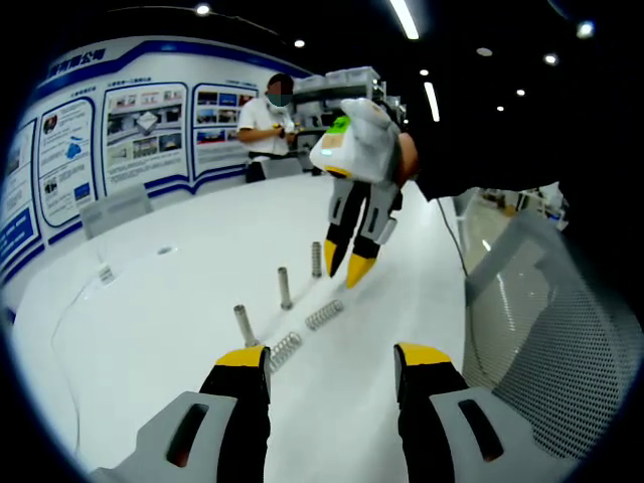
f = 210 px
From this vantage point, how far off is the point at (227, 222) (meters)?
Maybe 0.579 meters.
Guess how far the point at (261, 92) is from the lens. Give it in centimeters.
213.9 centimeters.
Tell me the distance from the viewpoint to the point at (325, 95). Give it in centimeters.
233.7 centimeters, roughly.
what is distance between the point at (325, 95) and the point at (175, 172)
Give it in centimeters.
Somewhere around 210.0 centimeters.
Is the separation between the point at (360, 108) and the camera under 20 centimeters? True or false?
true
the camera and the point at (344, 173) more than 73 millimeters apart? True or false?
true
